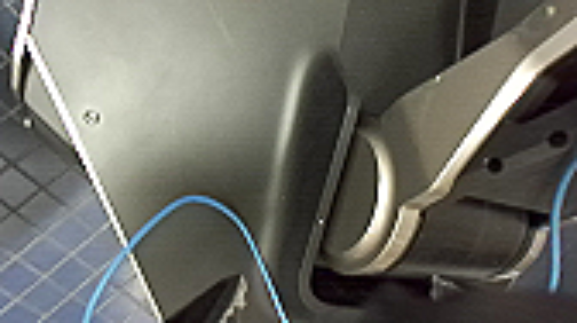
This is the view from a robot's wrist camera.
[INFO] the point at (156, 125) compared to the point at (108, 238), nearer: The point at (156, 125)
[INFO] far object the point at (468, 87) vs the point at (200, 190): The point at (200, 190)
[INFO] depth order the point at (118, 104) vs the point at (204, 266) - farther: The point at (204, 266)
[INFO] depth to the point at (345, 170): 25.2 cm
